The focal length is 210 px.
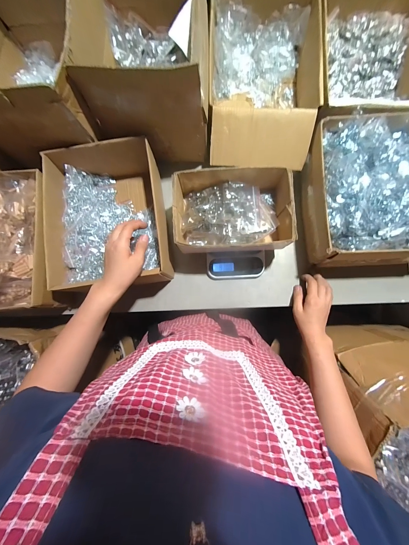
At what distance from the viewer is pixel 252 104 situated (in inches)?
22.81

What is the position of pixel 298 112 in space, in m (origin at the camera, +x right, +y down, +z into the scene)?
(0.207, -0.352, 0.457)

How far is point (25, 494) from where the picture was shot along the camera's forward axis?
0.456ft

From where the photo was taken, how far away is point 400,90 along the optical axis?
1.795 ft

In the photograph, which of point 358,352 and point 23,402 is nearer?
point 23,402

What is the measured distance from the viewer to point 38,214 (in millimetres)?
444

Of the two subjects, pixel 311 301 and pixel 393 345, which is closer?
pixel 311 301

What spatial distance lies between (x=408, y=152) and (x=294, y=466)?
649mm

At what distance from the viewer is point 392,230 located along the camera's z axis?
0.402 meters

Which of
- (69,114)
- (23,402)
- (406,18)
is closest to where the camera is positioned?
(23,402)

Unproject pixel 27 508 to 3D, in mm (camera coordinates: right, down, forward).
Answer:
(-114, 152, 134)

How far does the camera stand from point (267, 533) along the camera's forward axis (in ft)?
0.480

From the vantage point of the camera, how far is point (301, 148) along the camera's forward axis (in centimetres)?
48.7

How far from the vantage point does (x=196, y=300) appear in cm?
54.0

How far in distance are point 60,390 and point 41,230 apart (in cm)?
31.9

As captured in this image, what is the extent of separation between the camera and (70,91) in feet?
1.229

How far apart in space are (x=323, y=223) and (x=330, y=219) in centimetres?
1.5

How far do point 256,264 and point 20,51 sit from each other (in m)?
0.809

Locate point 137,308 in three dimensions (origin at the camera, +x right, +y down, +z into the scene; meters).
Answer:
(-0.174, 0.093, 0.535)

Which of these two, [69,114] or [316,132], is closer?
[69,114]

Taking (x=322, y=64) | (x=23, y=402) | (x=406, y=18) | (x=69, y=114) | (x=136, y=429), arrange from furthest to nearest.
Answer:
(x=406, y=18), (x=322, y=64), (x=69, y=114), (x=23, y=402), (x=136, y=429)

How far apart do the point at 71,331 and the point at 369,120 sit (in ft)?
2.293

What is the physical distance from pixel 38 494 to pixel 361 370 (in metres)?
0.619
